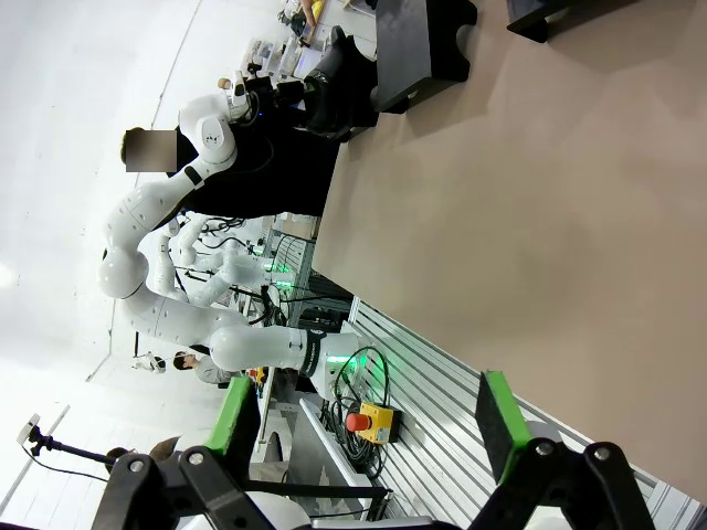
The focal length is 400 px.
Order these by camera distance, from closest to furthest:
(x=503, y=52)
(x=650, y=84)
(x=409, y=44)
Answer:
(x=650, y=84), (x=503, y=52), (x=409, y=44)

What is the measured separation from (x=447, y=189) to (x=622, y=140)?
0.957ft

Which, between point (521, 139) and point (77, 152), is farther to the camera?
point (77, 152)

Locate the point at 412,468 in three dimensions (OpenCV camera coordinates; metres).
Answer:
(0.112, 0.376, 0.705)

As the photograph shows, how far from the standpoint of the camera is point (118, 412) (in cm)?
332.1

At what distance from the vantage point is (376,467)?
83.5cm

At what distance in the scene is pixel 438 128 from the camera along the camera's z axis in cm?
60.8

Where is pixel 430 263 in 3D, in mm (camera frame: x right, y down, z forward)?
(107, -14, 557)

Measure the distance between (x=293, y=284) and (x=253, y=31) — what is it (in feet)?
14.859

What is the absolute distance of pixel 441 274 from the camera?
0.522 m

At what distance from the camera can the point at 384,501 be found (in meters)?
0.727

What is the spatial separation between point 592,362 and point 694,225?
0.434 ft

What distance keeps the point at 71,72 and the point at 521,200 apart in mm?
6027

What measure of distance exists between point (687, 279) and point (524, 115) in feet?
0.911

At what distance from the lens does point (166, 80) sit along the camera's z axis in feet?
14.646

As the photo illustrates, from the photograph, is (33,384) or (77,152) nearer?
(33,384)

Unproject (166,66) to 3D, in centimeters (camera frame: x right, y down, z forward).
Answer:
(-252.1, -277.1, 445.6)

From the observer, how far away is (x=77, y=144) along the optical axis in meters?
4.106

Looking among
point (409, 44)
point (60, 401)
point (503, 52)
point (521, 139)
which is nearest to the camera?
point (521, 139)

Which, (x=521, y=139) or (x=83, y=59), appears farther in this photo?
(x=83, y=59)

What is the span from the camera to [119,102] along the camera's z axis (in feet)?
14.008

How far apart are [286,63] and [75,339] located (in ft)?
14.437

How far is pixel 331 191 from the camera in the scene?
3.845ft
